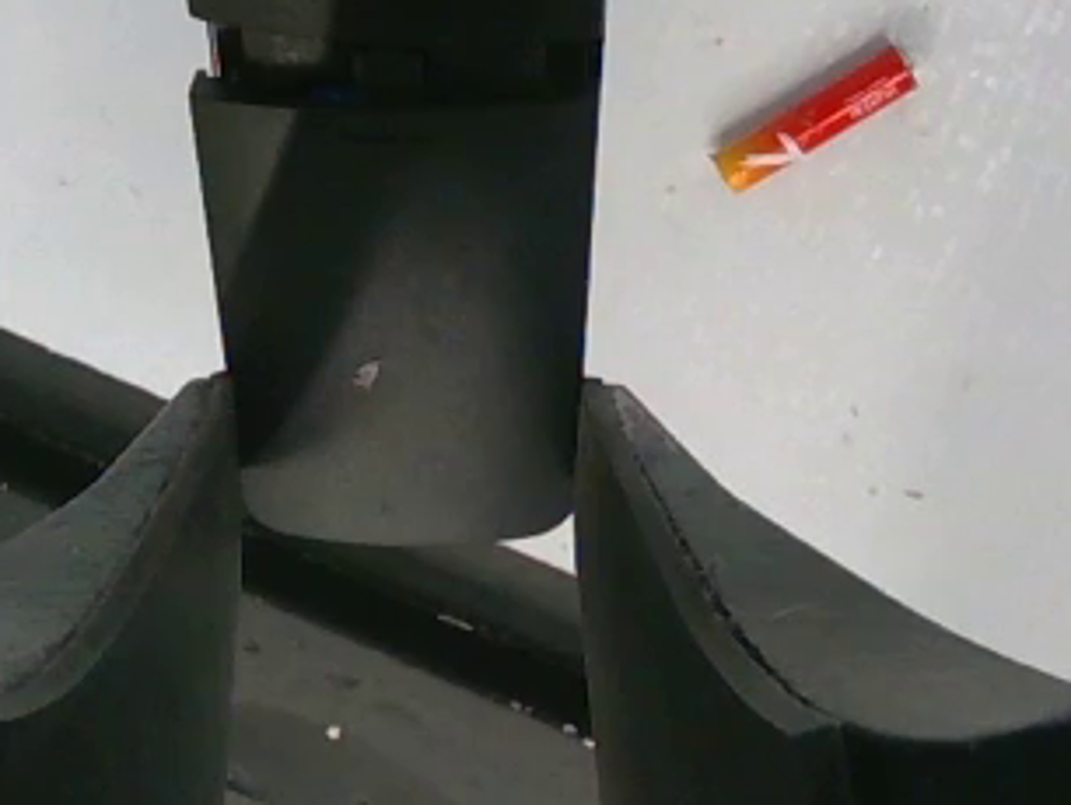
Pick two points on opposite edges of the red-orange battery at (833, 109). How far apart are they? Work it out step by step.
True size ≈ 4.3 cm
Edge pixels: (723, 177), (908, 64)
Size in the image = √((908 - 723)² + (177 - 64)²) = 217 px
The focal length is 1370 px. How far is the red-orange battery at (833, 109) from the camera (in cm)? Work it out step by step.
Depth = focal length × true size / size in the image = 1370 × 4.3 / 217 = 27.1 cm
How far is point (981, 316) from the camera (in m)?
0.294
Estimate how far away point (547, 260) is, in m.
0.136
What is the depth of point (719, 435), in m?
0.316
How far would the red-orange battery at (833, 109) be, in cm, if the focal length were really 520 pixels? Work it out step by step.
Depth = focal length × true size / size in the image = 520 × 4.3 / 217 = 10.3 cm
